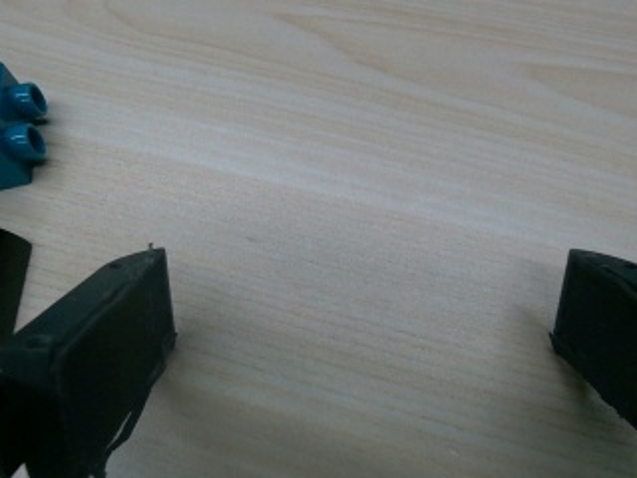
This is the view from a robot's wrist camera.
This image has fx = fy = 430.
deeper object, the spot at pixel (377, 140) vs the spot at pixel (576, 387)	the spot at pixel (377, 140)
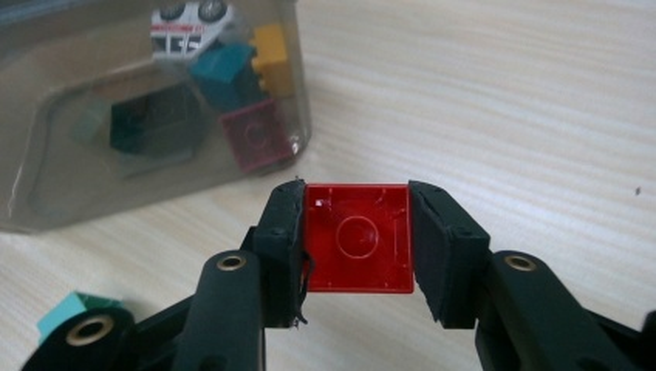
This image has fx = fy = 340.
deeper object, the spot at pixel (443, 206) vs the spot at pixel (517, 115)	the spot at pixel (517, 115)
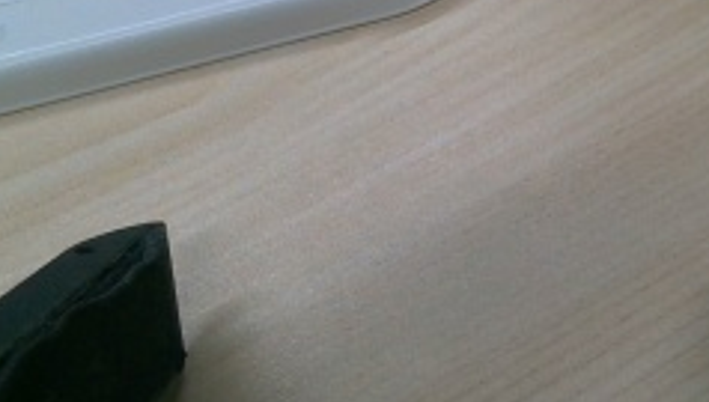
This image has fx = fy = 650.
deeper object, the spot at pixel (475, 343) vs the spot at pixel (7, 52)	the spot at pixel (7, 52)
